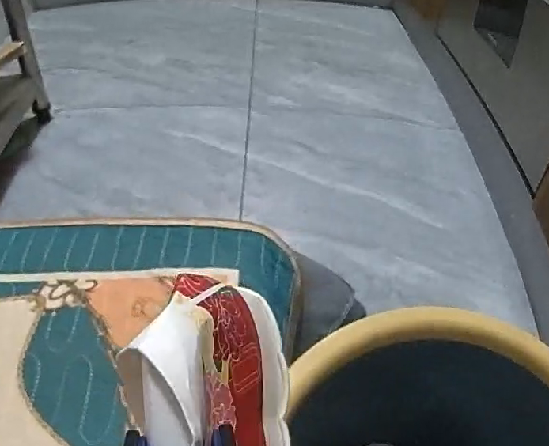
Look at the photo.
I wonder if the spot at pixel (21,103) is further away from the camera than the spot at pixel (418,118).

nope

The spot at pixel (383,274) is it farther from camera than the spot at pixel (133,175)?

nope

Which has the lower depth value, the spot at pixel (319,114) or the spot at pixel (129,196)?

spot at pixel (129,196)

Measure how far the spot at pixel (129,196) and the spot at pixel (133,175) are from each other. I need it in inches. No need to be exact. Digits only.

2

